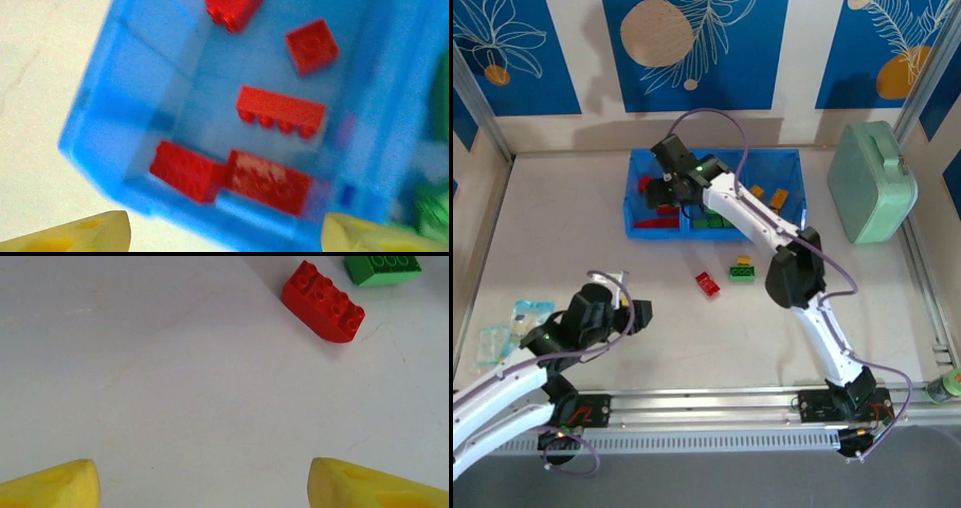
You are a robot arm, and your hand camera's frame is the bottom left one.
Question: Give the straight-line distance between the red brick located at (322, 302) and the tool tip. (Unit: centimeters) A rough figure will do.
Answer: Approx. 18 centimeters

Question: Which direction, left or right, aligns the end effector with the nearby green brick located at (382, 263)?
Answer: Right

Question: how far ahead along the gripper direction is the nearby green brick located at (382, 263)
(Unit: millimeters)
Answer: Approx. 214 millimeters

